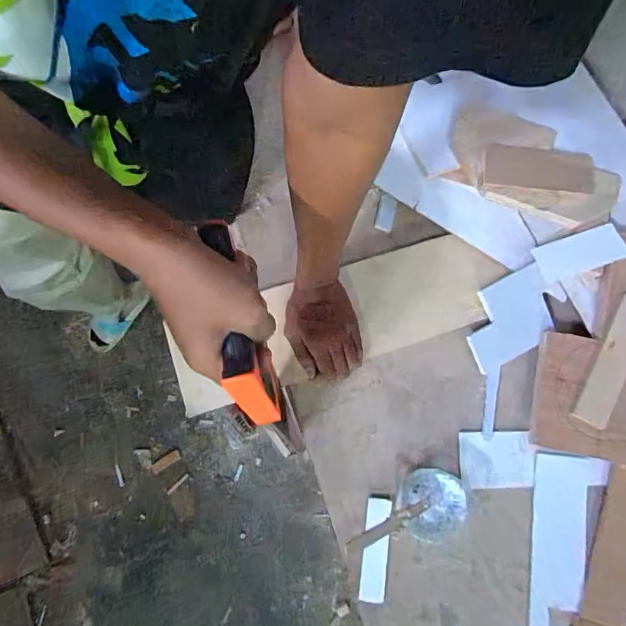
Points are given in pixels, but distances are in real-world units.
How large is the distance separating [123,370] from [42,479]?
1.204 feet

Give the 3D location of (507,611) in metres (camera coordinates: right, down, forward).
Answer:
(0.231, 0.354, 0.484)

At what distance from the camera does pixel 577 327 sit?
54.9 centimetres

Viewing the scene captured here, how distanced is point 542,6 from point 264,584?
1318 millimetres

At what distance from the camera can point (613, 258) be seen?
55.0 centimetres

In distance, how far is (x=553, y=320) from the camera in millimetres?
548

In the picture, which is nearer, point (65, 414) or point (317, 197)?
point (317, 197)

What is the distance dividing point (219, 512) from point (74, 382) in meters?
0.61

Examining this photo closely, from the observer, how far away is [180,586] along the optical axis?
1.11 metres

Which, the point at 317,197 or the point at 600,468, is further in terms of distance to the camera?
the point at 600,468

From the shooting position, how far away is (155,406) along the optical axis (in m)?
1.25

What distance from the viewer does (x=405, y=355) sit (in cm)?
55.0

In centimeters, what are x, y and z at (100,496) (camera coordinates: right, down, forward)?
(-60.7, 52.5, 116.2)

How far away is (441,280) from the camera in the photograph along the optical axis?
56.6 centimetres

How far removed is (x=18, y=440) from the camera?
1175 mm

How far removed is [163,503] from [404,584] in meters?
0.91

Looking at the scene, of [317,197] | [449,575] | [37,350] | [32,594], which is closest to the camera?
[317,197]

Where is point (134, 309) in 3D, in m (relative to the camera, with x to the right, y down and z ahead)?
(-0.558, -0.011, 1.271)

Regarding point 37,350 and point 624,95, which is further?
point 37,350

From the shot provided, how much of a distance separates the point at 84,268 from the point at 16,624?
3.245 feet

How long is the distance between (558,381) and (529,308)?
4.00 inches

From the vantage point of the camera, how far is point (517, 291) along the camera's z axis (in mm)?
553

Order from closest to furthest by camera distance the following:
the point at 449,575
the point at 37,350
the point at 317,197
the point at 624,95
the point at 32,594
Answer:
the point at 317,197
the point at 449,575
the point at 624,95
the point at 32,594
the point at 37,350
